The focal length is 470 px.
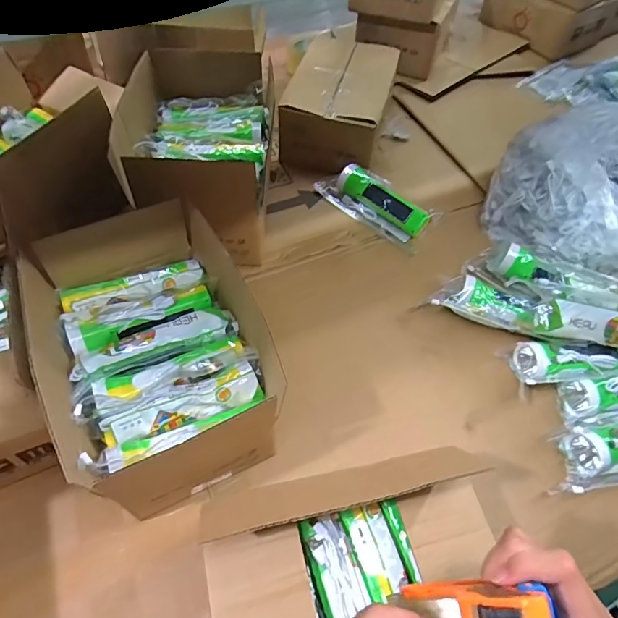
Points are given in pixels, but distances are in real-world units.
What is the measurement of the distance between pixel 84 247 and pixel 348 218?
44.6 centimetres

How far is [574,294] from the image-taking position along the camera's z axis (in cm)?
66.9

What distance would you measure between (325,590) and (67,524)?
0.308 meters

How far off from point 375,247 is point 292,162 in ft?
0.855

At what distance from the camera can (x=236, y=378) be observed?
1.690 feet

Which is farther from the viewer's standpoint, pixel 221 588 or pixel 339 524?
pixel 339 524

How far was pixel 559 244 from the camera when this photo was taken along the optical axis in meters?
0.765

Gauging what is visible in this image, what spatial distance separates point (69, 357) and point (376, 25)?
37.57 inches

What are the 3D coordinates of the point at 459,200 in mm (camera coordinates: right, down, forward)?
(298, -216, 928)

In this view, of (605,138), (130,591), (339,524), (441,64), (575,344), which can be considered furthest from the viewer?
(441,64)

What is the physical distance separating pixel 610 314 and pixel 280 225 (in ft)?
1.704

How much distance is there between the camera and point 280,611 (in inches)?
15.96

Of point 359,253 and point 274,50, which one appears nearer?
point 359,253

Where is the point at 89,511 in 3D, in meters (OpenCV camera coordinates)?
(-0.254, 0.235, 0.542)

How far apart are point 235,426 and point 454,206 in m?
0.649

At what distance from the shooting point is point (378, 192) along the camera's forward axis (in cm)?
82.6

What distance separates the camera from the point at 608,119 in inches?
32.19

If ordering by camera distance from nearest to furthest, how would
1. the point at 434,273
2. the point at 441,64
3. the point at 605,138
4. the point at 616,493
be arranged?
the point at 616,493
the point at 434,273
the point at 605,138
the point at 441,64

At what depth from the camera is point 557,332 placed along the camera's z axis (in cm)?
64.4

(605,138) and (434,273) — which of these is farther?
(605,138)

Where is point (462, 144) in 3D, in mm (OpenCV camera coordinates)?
(314, -337, 958)

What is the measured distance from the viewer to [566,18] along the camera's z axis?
121.7 cm

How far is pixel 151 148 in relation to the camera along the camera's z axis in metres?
0.729
